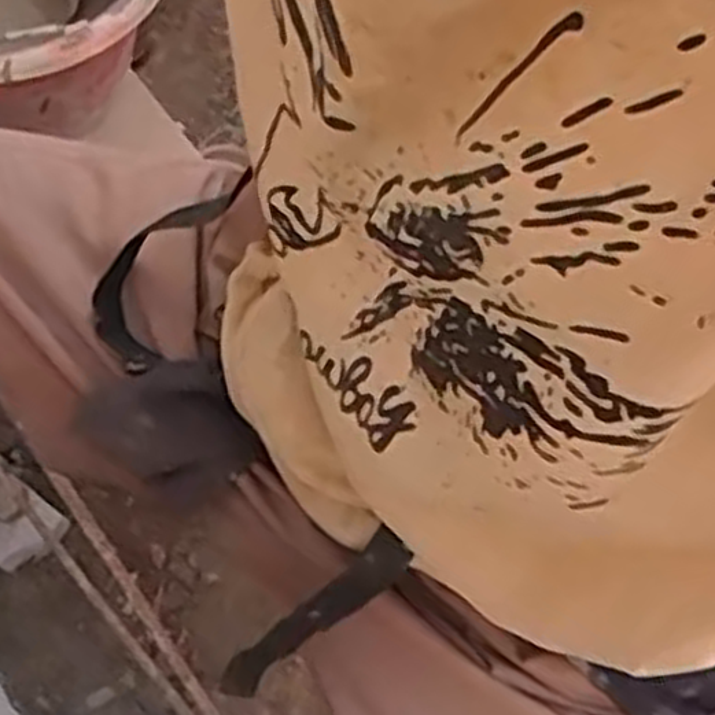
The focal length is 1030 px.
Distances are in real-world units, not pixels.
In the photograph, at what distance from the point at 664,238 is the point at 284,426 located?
10.25 inches

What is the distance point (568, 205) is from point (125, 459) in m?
0.368

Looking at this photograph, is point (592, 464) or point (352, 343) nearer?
point (592, 464)

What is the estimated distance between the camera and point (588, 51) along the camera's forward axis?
21.6 centimetres

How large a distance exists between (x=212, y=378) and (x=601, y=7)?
366 mm

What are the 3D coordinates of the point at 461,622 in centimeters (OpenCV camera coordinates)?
(5.3, 13.7, 54.6)

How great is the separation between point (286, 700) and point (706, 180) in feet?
7.820

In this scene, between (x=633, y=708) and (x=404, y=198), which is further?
(x=633, y=708)

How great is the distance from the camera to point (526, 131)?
0.238 m

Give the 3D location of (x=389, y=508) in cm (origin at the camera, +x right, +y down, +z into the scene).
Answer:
(1.2, 6.2, 43.1)

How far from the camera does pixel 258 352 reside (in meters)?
0.472

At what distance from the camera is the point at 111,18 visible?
2.579ft

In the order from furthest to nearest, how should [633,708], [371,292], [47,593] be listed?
[47,593] > [633,708] > [371,292]

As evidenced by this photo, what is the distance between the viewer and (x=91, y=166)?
0.605 meters

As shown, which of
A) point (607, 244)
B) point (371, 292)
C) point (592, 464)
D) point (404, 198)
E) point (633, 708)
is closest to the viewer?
point (607, 244)

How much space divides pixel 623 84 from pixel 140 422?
1.238 ft

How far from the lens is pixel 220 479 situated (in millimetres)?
538

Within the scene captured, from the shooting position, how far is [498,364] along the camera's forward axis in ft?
0.974

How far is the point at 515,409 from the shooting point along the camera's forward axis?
285 mm

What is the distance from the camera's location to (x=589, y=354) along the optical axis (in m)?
0.254

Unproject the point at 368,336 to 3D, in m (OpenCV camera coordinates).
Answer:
(0.003, -0.008, 0.389)

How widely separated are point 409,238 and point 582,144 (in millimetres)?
90

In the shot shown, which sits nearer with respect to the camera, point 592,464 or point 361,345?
point 592,464
